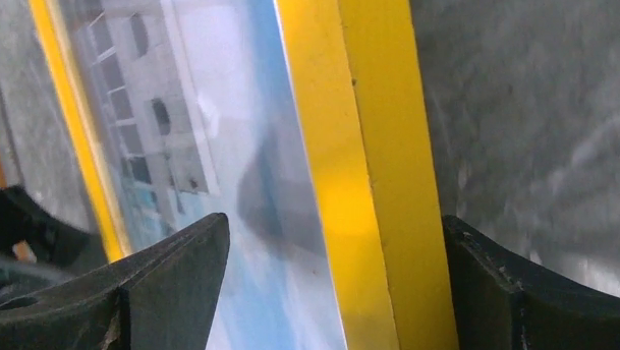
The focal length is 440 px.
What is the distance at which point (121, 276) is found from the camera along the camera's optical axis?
94 millimetres

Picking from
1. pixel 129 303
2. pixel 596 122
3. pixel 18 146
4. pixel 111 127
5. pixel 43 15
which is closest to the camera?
pixel 129 303

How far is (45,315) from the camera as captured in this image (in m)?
0.069

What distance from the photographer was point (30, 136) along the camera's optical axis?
48.9cm

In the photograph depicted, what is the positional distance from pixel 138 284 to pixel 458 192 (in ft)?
0.375

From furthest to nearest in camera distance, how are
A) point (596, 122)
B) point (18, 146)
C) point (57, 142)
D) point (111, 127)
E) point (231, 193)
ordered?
point (18, 146) → point (57, 142) → point (111, 127) → point (231, 193) → point (596, 122)

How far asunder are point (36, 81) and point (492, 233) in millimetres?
435

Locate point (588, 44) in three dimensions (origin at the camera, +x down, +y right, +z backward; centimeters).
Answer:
(-3.8, 8.0, -11.9)

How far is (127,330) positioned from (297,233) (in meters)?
0.081

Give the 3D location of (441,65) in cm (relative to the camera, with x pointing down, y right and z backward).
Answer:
(-3.9, 4.7, -15.2)

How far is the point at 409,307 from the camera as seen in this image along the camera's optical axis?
0.097 metres

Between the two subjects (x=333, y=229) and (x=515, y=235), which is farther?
(x=515, y=235)

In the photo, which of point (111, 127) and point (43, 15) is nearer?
point (111, 127)

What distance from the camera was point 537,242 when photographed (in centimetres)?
14.5

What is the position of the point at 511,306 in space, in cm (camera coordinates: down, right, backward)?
(2.4, 3.7, -7.9)

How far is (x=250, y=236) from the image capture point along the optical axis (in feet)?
0.621

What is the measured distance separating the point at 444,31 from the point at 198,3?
9.7cm

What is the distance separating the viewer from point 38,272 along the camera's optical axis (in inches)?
12.98

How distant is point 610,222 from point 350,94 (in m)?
0.097

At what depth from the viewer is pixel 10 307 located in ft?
0.258

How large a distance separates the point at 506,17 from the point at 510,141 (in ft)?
0.131

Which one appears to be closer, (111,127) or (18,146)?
(111,127)

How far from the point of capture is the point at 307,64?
97mm
